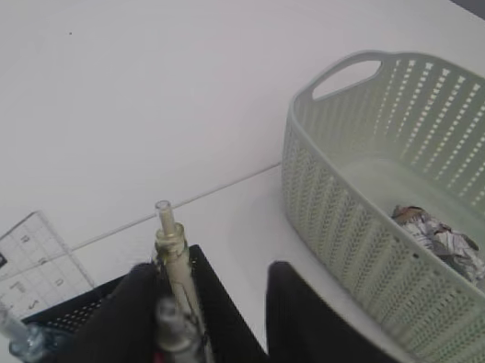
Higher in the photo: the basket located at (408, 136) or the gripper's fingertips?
In the photo, the basket located at (408, 136) appears higher than the gripper's fingertips.
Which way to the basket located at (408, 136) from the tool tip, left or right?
The side of the gripper that the basket located at (408, 136) is on is the right.
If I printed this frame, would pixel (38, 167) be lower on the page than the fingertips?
No.
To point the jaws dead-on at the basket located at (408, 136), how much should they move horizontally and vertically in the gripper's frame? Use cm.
In the gripper frame, pointing the fingers straight at the basket located at (408, 136) calls for a shift of 15.5 centimeters to the right and 2.6 centimeters down.
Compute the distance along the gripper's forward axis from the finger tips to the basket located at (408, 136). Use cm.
Along where the gripper points, the separation between its tips and the basket located at (408, 136) is 24.4 centimeters.
